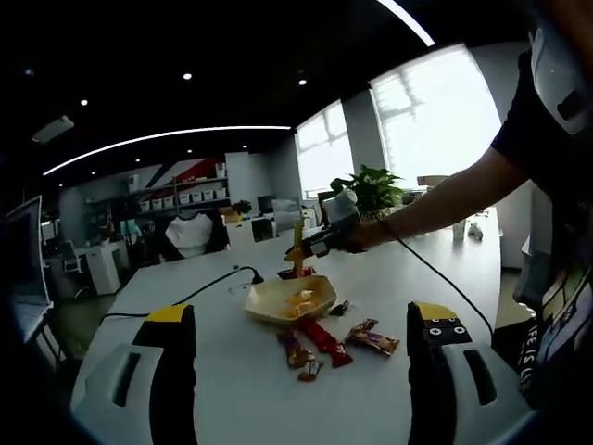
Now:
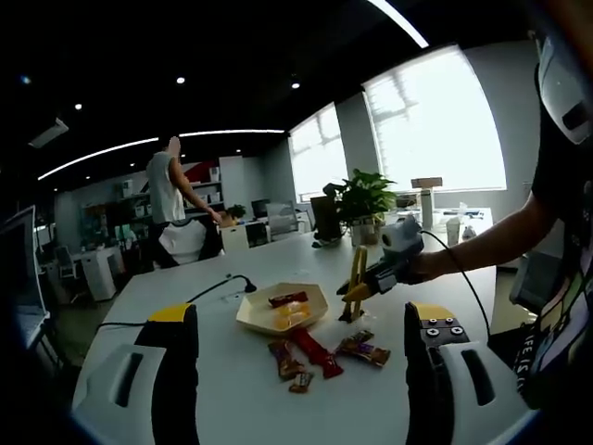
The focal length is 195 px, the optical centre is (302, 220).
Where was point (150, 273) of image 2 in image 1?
[156, 266]
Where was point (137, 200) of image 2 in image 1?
[143, 195]
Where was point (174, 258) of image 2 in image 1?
[180, 251]
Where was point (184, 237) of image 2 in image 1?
[191, 231]
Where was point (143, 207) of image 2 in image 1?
[148, 202]
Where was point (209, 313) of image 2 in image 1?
[217, 304]
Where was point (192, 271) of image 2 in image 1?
[198, 263]
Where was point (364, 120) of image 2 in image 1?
[371, 117]
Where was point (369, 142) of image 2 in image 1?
[375, 139]
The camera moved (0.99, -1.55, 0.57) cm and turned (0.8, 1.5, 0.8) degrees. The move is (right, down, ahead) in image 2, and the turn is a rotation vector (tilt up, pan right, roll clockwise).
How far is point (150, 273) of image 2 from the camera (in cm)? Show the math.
In image 1: (156, 266)
Lens distortion: too large to triangulate
Depth by eye: about 78.8 cm
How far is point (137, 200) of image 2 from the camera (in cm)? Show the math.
In image 1: (143, 195)
Lens distortion: too large to triangulate
Depth by eye: about 368.0 cm
